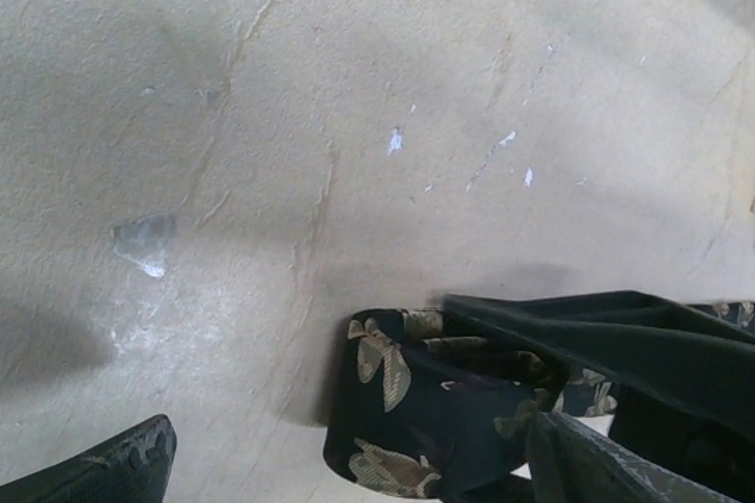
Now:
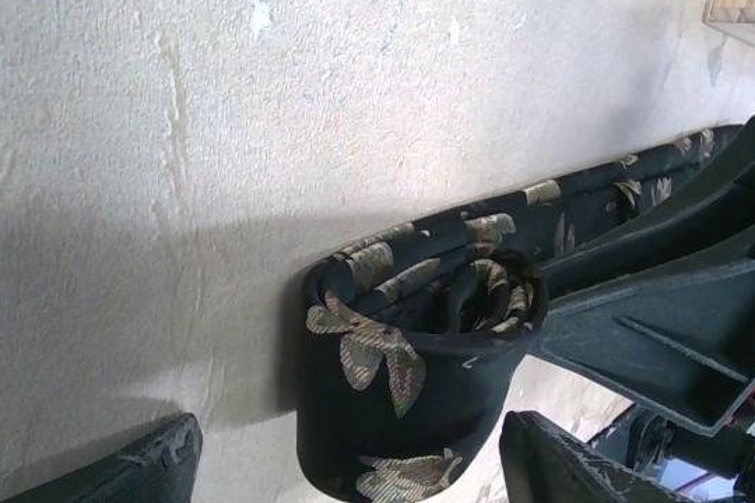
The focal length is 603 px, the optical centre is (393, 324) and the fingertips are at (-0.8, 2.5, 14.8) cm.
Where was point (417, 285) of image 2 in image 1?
[457, 349]
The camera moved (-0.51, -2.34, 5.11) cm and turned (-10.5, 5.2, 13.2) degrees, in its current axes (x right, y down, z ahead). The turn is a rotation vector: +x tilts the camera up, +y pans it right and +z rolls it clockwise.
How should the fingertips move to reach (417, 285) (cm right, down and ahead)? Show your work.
Match in image 1: (457, 349)
Lens distortion: small
Without the rotation = (457, 349) rotated by (10.5, -5.2, -13.2) degrees = (394, 230)
Shift in y = 230 - 285 = -55 px
Pixels from centre = 230 - 324 = -94 px
Depth = (focal length × move down - pixels from centre × move ahead) / shift = (603 × (-2.34) - (-94) × 5.11) / (-55) = (-1411.02 - (-480.34)) / (-55) = -930.68 / (-55) = 16.9 cm
Right of the camera = (x - centre x) × depth / focal length = (417 - 393) × 16.9 / 603 = 0.7 cm
Down from the camera = (y - centre y) × depth / focal length = (285 - 324) × 16.9 / 603 = -1.1 cm
From the fingertips = (right, down, depth) - fingertips = (0.7, -1.1, 16.9) - (-0.8, 2.5, 14.8) = (1.5, -3.6, 2.1) cm
Between the fingers? no
